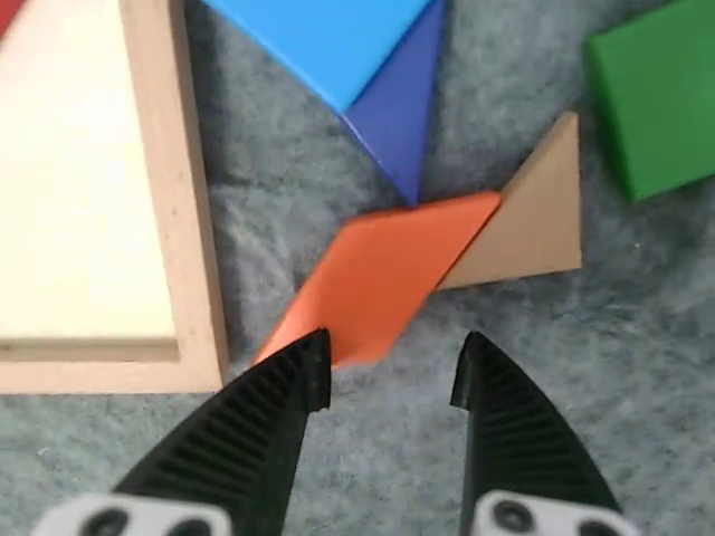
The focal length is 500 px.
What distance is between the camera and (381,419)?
13.9 centimetres

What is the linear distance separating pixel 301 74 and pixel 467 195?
0.044 meters

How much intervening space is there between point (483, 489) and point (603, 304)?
67mm

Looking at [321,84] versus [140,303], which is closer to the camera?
[321,84]

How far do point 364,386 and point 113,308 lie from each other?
0.067 m

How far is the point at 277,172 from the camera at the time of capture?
0.117m

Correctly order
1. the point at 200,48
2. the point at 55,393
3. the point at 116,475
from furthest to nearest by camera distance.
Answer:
the point at 116,475
the point at 55,393
the point at 200,48

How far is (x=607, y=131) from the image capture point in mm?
111

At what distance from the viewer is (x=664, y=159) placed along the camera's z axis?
0.350 ft

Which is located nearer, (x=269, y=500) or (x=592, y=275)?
(x=269, y=500)

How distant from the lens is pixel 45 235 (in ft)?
0.397

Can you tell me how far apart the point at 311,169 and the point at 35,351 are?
0.276 ft

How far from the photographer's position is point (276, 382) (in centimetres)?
10.6

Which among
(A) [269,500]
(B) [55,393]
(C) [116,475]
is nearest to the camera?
(A) [269,500]

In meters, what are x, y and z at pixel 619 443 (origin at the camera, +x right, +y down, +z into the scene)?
(0.069, 0.048, 0.139)

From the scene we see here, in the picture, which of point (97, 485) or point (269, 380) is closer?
point (269, 380)

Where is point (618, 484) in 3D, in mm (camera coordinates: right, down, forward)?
(71, 61, 144)

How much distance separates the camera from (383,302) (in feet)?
0.393

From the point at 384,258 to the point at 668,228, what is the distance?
0.220 feet

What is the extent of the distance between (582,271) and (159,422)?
120 mm

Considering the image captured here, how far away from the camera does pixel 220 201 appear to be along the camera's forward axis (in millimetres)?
120

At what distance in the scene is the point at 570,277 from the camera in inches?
4.86

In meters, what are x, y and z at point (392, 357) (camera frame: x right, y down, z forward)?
(0.006, 0.024, 0.132)
